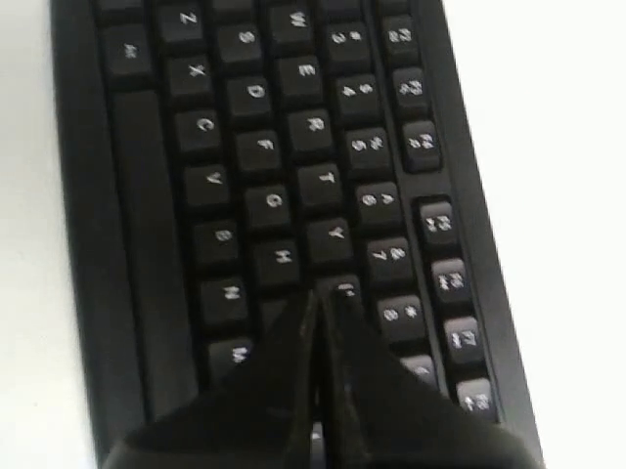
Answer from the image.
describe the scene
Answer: A black keyboard with white lettering lies on a plain white surface, turned so its rows run up and down the view. The dark gripper comes in from the bottom edge and covers some of the keys.
Find the depth of the surface at (136, 311). Measure in cm.
Answer: approx. 15.9 centimetres
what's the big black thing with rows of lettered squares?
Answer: It's a black computer keyboard.
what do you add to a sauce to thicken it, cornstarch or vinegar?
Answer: Cornstarch.
Can you tell how far the surface at (607, 408) is from the camera? Measure in cm.
Answer: approx. 17.1 centimetres
How far away does the keyboard seen at (263, 147) sit from the point where this was shot? Measure in cm.
Answer: approx. 16.7 centimetres
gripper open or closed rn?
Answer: Looks closed.
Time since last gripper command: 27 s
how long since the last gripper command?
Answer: 27 s
